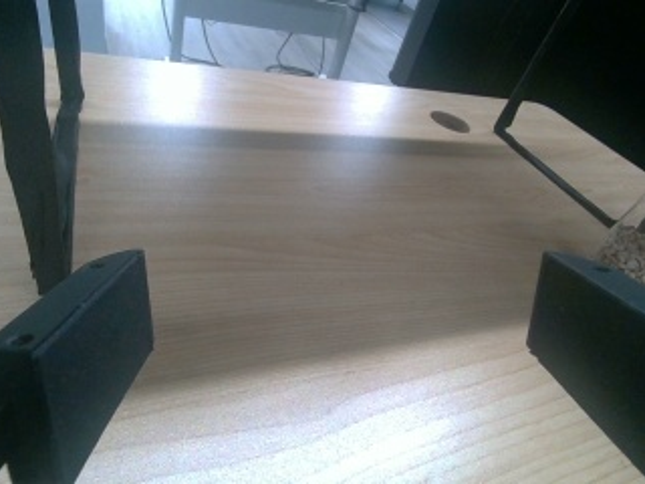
Q1. Let me know the depth of the spot at pixel (222, 33).
A1. Seen from the camera, the spot at pixel (222, 33) lies at a depth of 247.5 centimetres.

Q2. Let me know the depth of the spot at pixel (496, 289).
A2. Seen from the camera, the spot at pixel (496, 289) lies at a depth of 29.1 centimetres.

Q3. Let me know the depth of the spot at pixel (553, 228).
A3. Seen from the camera, the spot at pixel (553, 228) lies at a depth of 37.5 centimetres.

